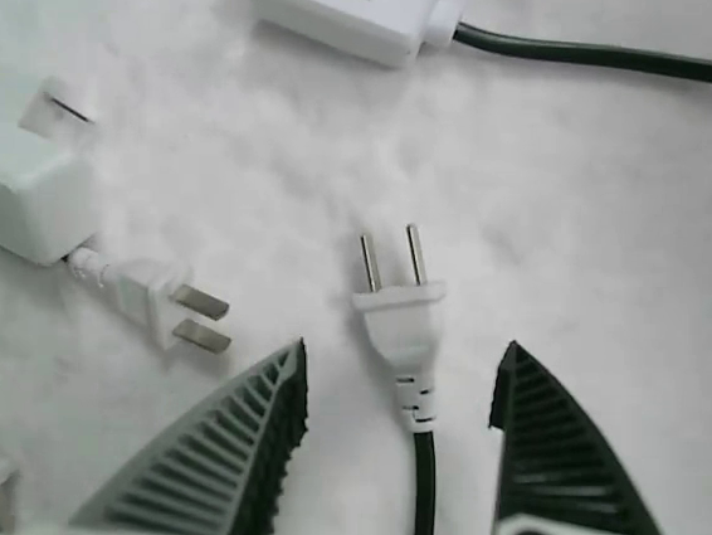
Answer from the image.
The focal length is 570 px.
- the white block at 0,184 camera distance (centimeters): 13
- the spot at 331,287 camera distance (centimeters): 15
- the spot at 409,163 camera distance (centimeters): 15
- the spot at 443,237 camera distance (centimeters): 15
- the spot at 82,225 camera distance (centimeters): 15
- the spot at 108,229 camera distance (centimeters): 16
